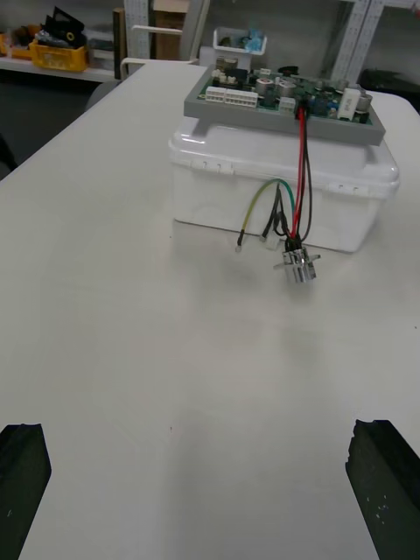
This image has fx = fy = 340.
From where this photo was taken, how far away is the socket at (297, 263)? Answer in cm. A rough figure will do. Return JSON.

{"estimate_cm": 33}

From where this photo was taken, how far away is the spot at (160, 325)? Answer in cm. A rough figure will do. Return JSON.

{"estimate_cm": 33}

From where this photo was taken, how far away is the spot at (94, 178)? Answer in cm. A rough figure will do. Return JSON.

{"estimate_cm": 52}

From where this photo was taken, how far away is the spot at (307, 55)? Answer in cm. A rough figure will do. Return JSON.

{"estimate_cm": 259}

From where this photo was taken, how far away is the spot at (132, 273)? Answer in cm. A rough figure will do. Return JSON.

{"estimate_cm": 38}

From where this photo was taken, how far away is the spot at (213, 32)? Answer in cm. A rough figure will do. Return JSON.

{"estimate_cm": 252}

